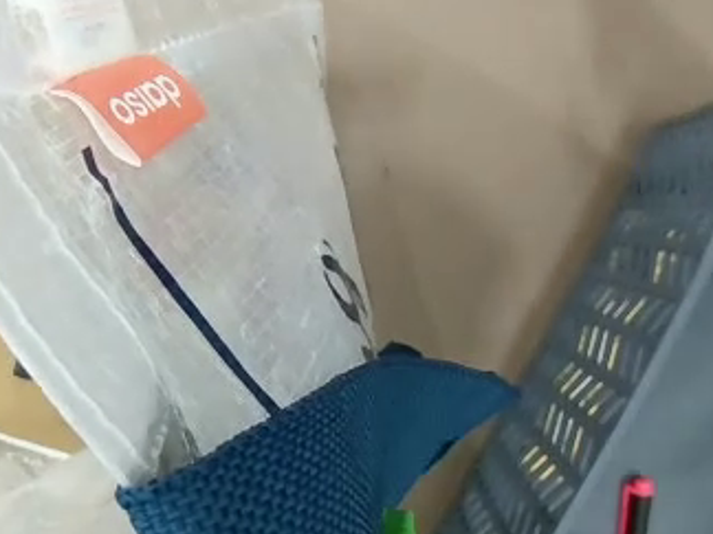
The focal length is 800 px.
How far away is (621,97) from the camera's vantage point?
0.353 m

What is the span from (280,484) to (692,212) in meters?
0.208

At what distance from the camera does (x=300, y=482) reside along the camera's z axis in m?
0.091

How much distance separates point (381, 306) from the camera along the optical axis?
356 mm

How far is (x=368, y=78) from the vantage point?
0.354 m

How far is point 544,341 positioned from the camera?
351 millimetres

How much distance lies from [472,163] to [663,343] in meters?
0.148

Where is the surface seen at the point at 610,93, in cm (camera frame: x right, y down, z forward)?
(11.6, -8.2, 35.2)

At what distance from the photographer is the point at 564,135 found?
35.3 cm

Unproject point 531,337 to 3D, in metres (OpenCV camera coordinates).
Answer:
(0.079, 0.030, 0.355)

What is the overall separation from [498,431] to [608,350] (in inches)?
3.70

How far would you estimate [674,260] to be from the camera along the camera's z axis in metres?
0.248

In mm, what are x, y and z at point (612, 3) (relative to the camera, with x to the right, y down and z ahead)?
(120, -126, 352)

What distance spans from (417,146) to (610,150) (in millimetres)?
88

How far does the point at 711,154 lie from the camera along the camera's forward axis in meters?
0.258

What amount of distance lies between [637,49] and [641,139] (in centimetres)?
4.3

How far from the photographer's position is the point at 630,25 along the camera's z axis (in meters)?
0.352
